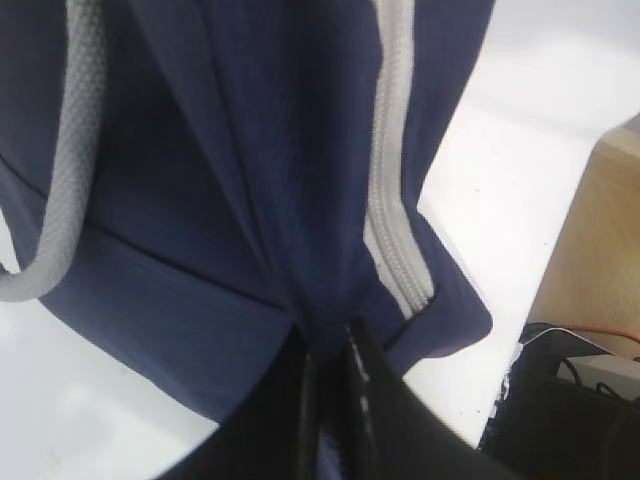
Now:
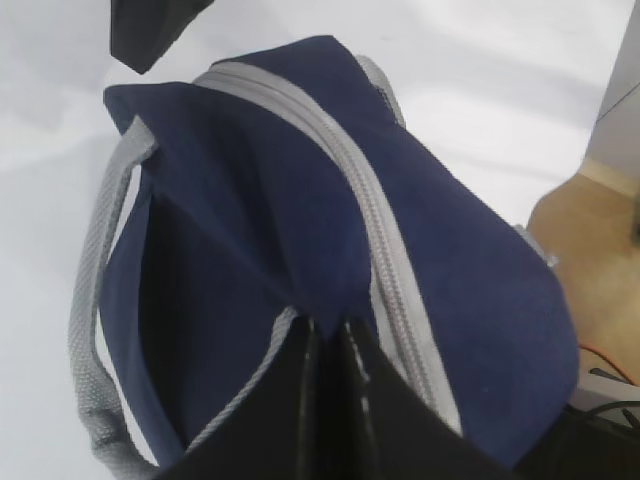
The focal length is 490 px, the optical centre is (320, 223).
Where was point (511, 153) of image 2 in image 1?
[564, 86]
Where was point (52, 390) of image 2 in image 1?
[30, 345]
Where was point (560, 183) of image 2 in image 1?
[622, 120]
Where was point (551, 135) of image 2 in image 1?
[611, 66]
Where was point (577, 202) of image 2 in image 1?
[620, 182]
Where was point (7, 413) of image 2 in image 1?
out of view
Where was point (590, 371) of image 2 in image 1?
[634, 359]
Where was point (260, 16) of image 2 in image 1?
out of view
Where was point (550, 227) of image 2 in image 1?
[591, 208]
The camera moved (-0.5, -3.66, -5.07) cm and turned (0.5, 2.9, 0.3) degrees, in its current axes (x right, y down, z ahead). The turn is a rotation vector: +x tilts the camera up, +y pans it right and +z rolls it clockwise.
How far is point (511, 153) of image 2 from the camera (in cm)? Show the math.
Match in image 1: (564, 86)
Lens distortion: small
Without the rotation = (564, 86) rotated by (-0.5, -2.9, -0.3) degrees = (533, 93)
Shift in y = 93 - 153 = -60 px
Pixels from centre = 93 - 223 = -130 px
Depth = (focal length × move down - pixels from centre × move ahead) / shift = (490 × (-3.66) - (-130) × (-5.07)) / (-60) = (-1793.4 - 659.1) / (-60) = -2452.5 / (-60) = 40.9 cm
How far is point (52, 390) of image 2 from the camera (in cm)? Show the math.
Match in image 1: (30, 345)
Lens distortion: small
Without the rotation = (30, 345) rotated by (-0.5, -2.9, -0.3) degrees = (-5, 355)
Shift in x = -5 - 52 = -57 px
Pixels from centre = -5 - 320 = -325 px
Depth = (focal length × move right - pixels from centre × move ahead) / shift = (490 × (-0.5) - (-325) × (-5.07)) / (-57) = (-245 - 1647.75) / (-57) = -1892.75 / (-57) = 33.2 cm
